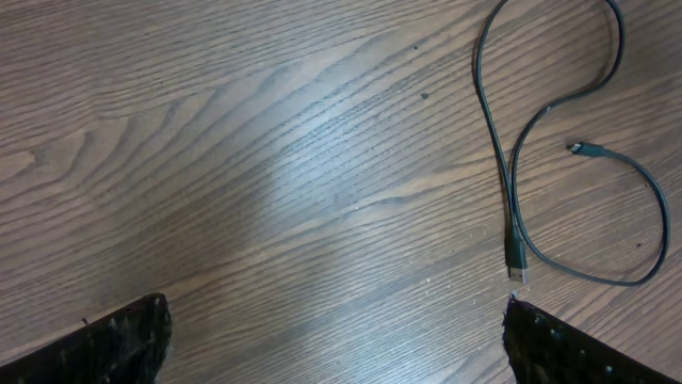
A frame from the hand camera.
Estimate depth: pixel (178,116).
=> Approximately 253 mm.
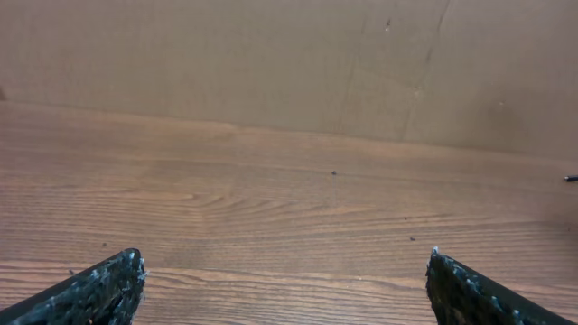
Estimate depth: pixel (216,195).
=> Approximately 401 mm.
